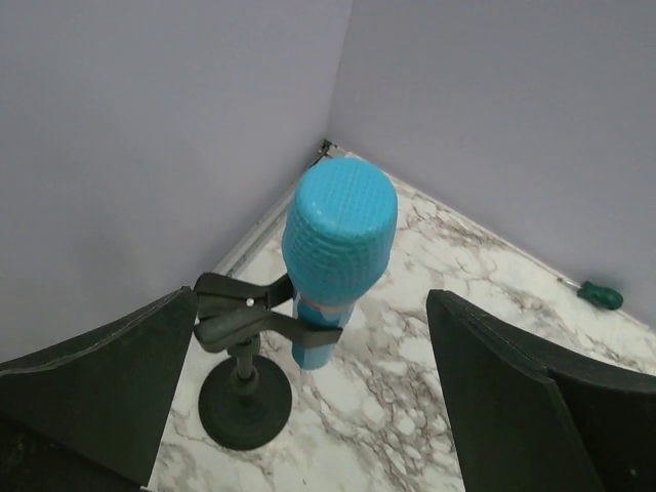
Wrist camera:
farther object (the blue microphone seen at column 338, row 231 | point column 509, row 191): point column 509, row 191
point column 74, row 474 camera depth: 3.1 inches
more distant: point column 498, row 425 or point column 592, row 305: point column 592, row 305
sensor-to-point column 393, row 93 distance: 23.3 inches
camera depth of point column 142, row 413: 4.3 inches
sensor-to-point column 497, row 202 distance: 24.9 inches
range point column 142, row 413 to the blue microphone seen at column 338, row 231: 3.1 inches
